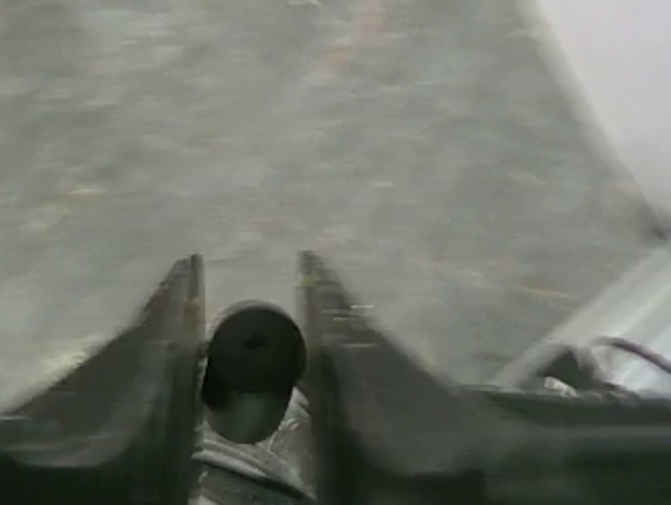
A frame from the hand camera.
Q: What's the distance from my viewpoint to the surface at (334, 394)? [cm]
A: 9.0 centimeters
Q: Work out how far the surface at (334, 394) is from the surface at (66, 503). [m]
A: 0.048 meters
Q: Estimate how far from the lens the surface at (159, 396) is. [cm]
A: 8.7 centimeters
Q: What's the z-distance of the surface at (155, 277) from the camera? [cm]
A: 50.5 centimeters
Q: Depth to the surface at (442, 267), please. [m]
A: 0.624 meters
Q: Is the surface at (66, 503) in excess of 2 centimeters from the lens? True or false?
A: true
